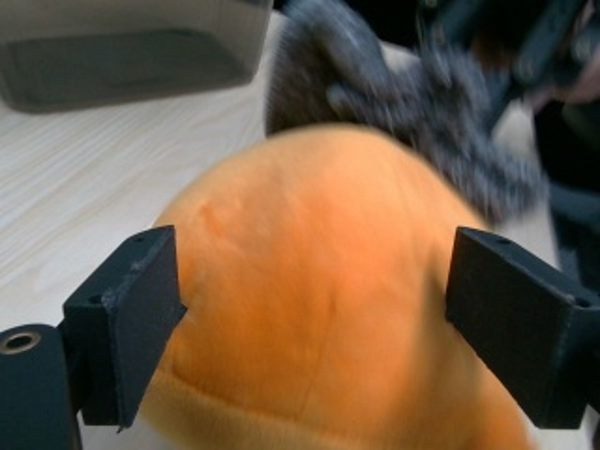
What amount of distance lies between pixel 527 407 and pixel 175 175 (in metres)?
0.223

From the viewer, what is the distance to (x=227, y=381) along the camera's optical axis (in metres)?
0.085

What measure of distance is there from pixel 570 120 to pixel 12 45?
402 mm

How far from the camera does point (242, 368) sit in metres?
0.084

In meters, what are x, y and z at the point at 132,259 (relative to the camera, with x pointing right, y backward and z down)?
(-0.032, -0.074, 0.007)

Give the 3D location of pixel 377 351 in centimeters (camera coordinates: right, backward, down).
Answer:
(1.5, -8.2, 2.5)

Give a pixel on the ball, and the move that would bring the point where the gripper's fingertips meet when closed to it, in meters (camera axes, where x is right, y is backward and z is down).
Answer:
(321, 282), offset (0.001, 0.028, 0.005)

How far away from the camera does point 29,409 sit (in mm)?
46

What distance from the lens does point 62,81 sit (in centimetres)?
25.9

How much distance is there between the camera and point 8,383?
5.0 cm

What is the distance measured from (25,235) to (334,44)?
0.175 m

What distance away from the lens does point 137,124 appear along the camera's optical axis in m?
0.279

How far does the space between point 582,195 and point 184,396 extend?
1.597 m

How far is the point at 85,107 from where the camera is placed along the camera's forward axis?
28.0 centimetres

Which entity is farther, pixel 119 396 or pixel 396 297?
pixel 396 297

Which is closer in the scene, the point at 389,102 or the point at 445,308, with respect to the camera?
the point at 445,308

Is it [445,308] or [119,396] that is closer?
[119,396]

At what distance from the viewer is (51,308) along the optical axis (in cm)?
17.2
